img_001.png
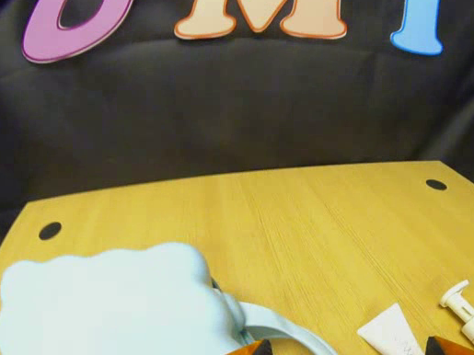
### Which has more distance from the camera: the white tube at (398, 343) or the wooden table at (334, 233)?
The wooden table

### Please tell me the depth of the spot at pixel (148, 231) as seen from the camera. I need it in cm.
Approx. 46.9 centimeters

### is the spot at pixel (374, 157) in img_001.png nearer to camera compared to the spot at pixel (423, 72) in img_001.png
No

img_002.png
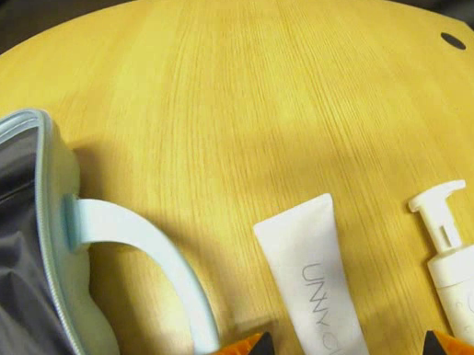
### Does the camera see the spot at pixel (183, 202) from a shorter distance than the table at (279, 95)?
Yes

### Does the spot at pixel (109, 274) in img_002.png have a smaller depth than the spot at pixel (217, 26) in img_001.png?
Yes

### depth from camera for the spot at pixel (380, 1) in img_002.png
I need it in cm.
Approx. 37.2 centimeters

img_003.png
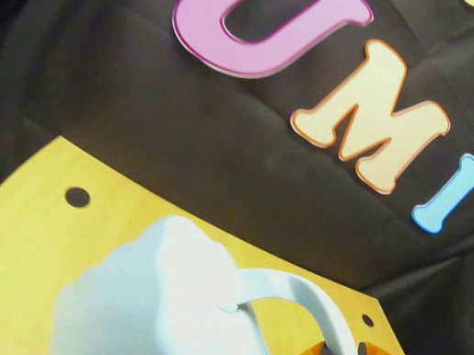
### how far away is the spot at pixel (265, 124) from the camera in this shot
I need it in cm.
Approx. 54.1 centimeters

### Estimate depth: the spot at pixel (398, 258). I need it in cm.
Approx. 71.2 centimeters

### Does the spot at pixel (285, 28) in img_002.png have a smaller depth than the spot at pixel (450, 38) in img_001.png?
Yes

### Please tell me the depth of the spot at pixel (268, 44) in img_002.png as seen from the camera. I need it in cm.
Approx. 27.1 centimeters

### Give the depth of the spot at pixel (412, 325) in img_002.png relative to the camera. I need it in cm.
Approx. 14.6 centimeters

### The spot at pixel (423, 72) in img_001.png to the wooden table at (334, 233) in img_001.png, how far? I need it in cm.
Approx. 50.0 centimeters

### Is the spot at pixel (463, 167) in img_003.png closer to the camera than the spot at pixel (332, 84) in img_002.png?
No

